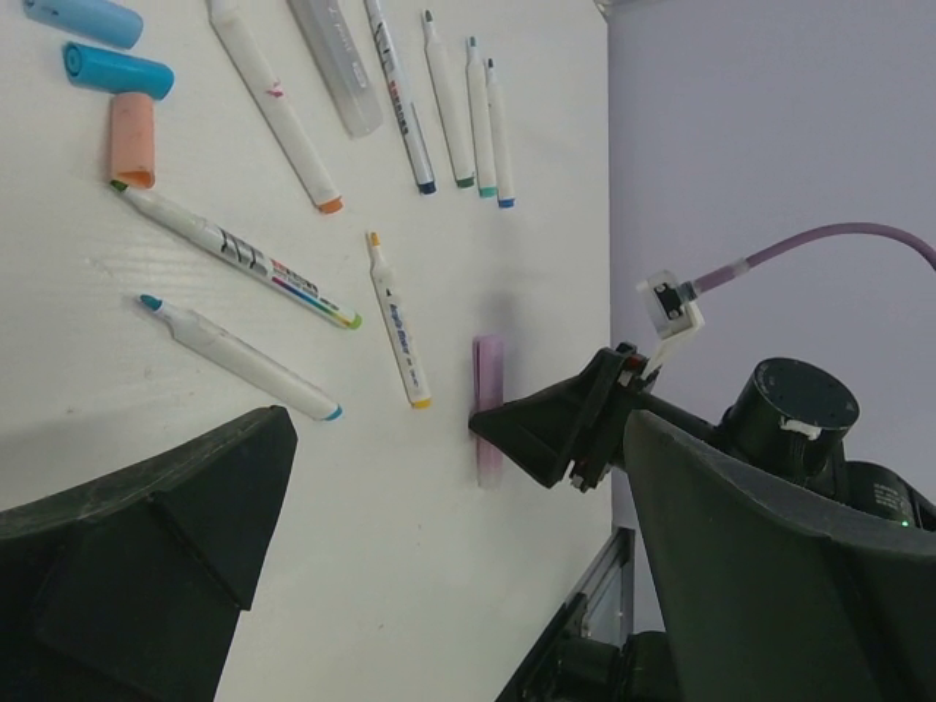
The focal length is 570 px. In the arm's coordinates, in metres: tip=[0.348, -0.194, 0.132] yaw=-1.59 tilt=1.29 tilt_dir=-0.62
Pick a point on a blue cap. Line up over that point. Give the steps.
Blue cap: pixel (103, 69)
Going straight down, the gripper lands at: (156, 402)
Error right in the picture ~ -0.028 m
Error up in the picture ~ 0.108 m
Picture right, in the arm's axes = (cos(yaw), sin(yaw)) = (cos(-1.59), sin(-1.59)) = (-0.019, -1.000)
Picture up, in the arm's axes = (-sin(yaw), cos(yaw)) = (1.000, -0.019)
Move = error right * picture right + error up * picture up = -0.028 * (-0.019, -1.000) + 0.108 * (1.000, -0.019) = (0.109, 0.026) m
Target = tip + move = (0.348, -0.194) + (0.109, 0.026) = (0.457, -0.168) m
Distance to move = sqrt(0.109**2 + 0.026**2) = 0.112 m
Lined up before the move (within 0.02 m)? 0.112 >= 0.02, so no
